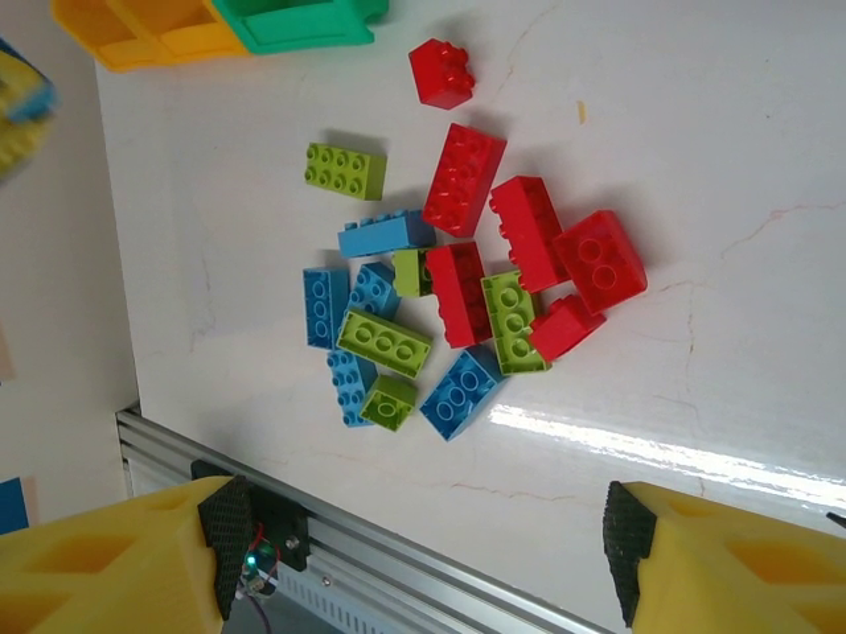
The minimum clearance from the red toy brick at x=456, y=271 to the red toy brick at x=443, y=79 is 8 cm.
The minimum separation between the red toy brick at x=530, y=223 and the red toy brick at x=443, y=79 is 6 cm.
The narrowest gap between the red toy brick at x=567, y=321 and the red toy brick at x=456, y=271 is 4 cm.
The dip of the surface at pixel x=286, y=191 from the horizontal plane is 0°.
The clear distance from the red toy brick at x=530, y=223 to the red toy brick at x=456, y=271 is 3 cm.
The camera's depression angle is 51°.
